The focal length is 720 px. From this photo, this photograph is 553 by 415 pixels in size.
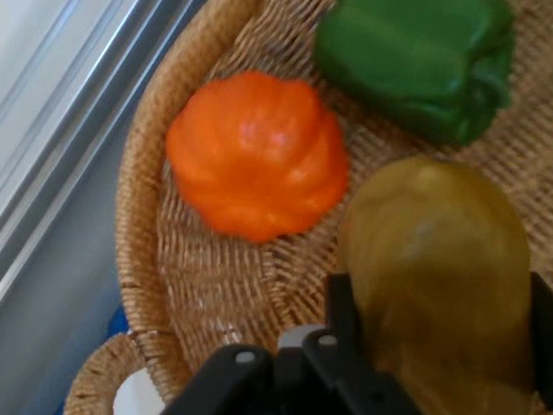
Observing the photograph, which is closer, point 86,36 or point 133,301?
point 133,301

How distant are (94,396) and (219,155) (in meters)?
0.112

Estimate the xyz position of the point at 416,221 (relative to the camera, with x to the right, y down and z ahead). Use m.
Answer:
(0.032, 0.003, 0.161)

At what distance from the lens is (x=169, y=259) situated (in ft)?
1.130

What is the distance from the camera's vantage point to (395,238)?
0.163 metres

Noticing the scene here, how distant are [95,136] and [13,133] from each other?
0.176 feet

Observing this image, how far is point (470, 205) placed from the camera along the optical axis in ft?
0.528

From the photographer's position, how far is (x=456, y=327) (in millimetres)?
156

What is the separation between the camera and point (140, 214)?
0.340 metres

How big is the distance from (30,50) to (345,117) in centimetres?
23.3

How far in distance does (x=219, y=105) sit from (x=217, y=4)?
0.052 metres

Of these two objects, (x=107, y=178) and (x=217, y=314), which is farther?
(x=107, y=178)

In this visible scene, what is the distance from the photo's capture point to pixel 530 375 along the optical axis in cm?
15.8

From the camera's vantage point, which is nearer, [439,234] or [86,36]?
[439,234]

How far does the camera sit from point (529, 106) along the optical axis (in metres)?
0.338

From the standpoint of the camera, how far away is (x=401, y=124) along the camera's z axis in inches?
13.27

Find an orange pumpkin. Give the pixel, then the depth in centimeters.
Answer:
(257,151), 31.2 centimeters

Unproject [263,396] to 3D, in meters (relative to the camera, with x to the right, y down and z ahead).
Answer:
(-0.002, 0.034, 0.131)
